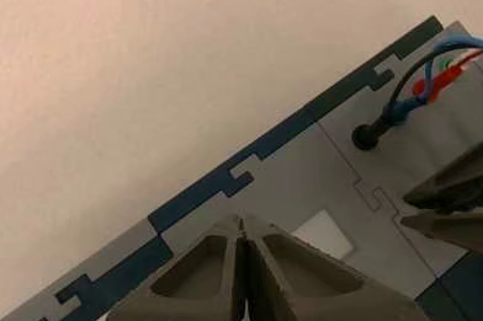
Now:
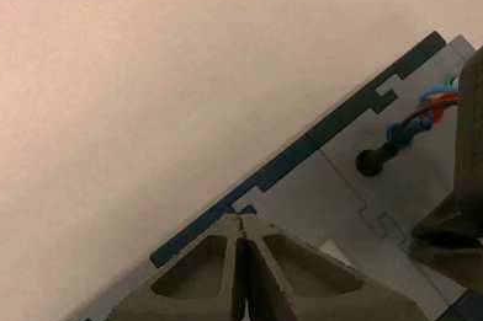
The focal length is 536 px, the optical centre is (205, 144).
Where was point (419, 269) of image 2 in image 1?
[409, 242]
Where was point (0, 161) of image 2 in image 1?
out of view
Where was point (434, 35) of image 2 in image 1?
[432, 19]
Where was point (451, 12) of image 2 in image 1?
[448, 2]
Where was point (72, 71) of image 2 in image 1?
[74, 41]
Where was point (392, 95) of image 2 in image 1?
[389, 74]
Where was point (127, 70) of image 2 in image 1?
[129, 43]
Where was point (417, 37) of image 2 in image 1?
[416, 20]
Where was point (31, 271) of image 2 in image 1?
[26, 234]
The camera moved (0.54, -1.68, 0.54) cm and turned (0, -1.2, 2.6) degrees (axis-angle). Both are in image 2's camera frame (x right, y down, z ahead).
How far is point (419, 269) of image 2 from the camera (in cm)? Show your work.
In image 1: (409, 242)
Lens distortion: small
Corrected for the turn = (409, 242) rotated by (0, 1.2, -2.6) degrees = (426, 233)
Shift in y = 233 − 269 = -36 px
Pixels from centre = 233 − 144 = 89 px
Depth = (focal length × move down − pixels from centre × move ahead) / shift = (536 × (-1.68) − 89 × 0.54) / (-36) = (-900.48 − 48.06) / (-36) = -948.54 / (-36) = 26.3 cm
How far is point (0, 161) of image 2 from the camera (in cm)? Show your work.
In image 1: out of view, so can't triangulate
Depth by eye ≈ 33.6 cm
